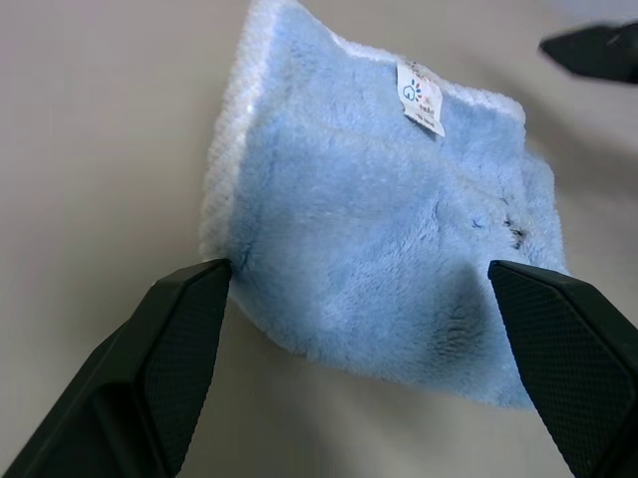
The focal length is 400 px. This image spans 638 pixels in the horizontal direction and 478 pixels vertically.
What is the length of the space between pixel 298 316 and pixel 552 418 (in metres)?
0.06

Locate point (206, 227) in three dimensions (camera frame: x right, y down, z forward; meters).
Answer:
(-0.026, -0.003, 0.092)

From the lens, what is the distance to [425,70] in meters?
0.16

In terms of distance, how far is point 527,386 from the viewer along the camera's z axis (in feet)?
0.28

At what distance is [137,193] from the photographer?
0.15 metres

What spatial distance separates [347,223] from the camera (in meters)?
0.10

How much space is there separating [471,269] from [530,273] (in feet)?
0.08

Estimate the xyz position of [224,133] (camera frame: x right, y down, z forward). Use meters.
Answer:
(-0.021, -0.024, 0.089)

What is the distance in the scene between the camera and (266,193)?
0.09 meters

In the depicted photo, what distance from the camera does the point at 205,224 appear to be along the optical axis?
0.09 metres

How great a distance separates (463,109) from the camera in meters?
0.16

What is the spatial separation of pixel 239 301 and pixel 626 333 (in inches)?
3.18

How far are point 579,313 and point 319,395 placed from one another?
0.08 m

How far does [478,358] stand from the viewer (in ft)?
0.35

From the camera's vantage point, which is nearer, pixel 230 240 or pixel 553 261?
pixel 230 240

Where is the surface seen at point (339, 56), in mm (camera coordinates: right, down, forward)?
(7, -64, 136)

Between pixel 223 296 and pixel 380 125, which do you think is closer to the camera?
pixel 223 296

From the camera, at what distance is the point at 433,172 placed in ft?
0.38

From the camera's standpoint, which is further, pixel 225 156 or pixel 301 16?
pixel 301 16

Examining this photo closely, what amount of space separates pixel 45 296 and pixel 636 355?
153 millimetres
